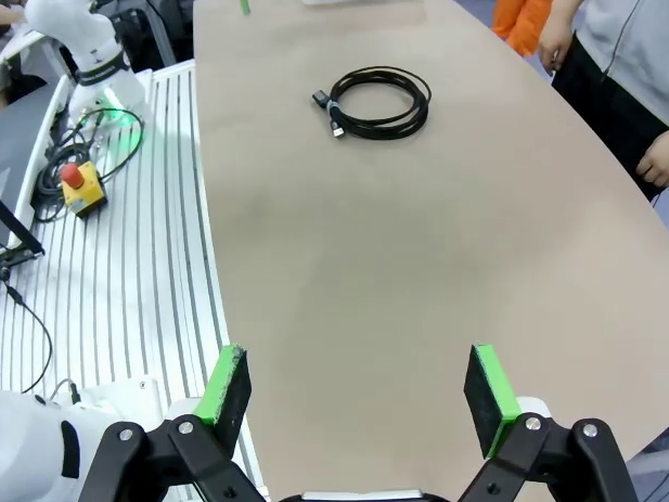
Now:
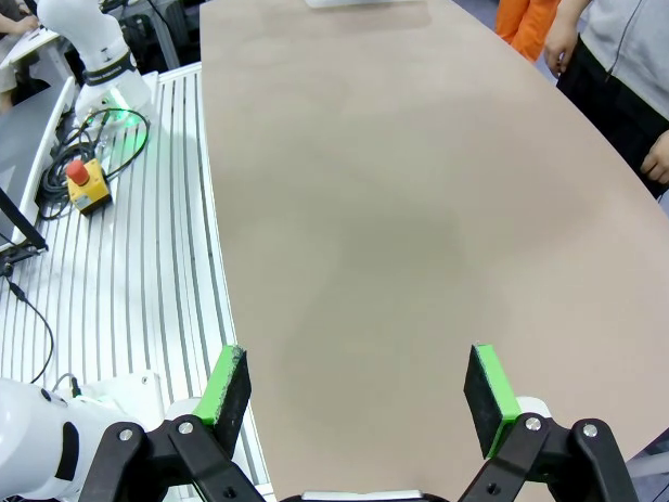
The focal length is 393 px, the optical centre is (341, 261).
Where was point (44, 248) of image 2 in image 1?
[41, 252]
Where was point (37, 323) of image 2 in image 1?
[35, 327]
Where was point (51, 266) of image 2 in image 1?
[48, 269]
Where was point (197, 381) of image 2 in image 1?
[194, 384]
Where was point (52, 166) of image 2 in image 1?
[47, 167]
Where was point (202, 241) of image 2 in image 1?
[197, 244]
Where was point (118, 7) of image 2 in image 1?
[112, 1]
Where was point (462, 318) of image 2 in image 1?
[455, 326]
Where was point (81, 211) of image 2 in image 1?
[77, 214]
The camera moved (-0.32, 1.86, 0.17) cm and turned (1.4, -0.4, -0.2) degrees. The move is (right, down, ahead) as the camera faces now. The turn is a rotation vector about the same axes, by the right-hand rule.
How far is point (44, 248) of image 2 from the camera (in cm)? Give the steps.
In image 1: (41, 252)
Lens distortion: too large to triangulate
Estimated depth ≈ 56.6 cm
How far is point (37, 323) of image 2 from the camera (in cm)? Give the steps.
In image 1: (35, 327)
Lens distortion: too large to triangulate
Estimated depth ≈ 54.1 cm
